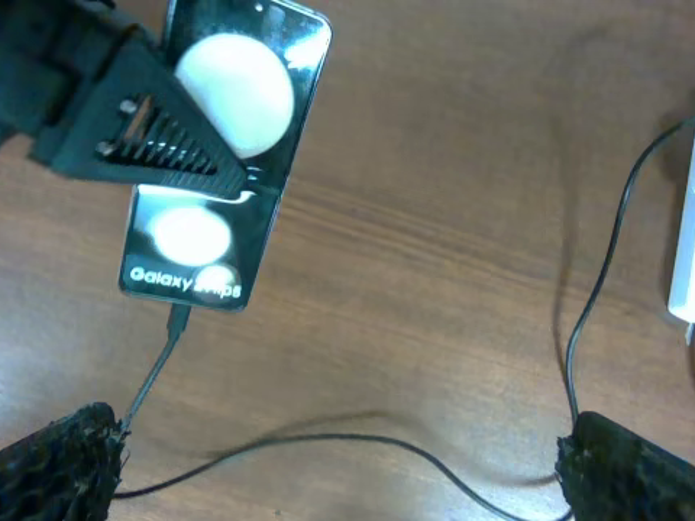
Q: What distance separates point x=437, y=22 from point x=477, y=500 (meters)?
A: About 0.436 m, straight-line.
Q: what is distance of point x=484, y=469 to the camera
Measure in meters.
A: It's 0.383 m away.
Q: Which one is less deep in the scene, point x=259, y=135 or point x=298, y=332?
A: Looks like point x=259, y=135.
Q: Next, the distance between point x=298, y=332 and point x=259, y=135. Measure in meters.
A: roughly 0.215 m
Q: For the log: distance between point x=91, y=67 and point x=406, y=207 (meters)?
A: Around 0.292 m.
